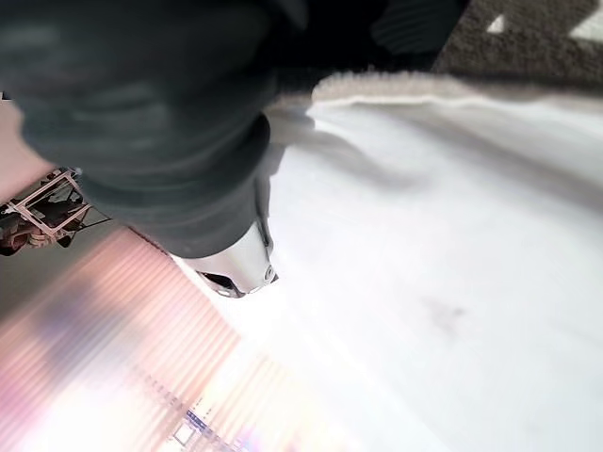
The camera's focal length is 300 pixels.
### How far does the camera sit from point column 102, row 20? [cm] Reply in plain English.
From the viewpoint of this photo, point column 102, row 20 is 8.8 centimetres away.

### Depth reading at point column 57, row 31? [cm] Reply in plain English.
Relative to the camera, point column 57, row 31 sits at a depth of 8.7 centimetres.

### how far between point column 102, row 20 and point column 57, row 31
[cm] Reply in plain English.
The distance of point column 102, row 20 from point column 57, row 31 is about 1.3 centimetres.

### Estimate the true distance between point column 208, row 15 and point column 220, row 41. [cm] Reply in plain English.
Between point column 208, row 15 and point column 220, row 41, the distance is 0.8 centimetres.

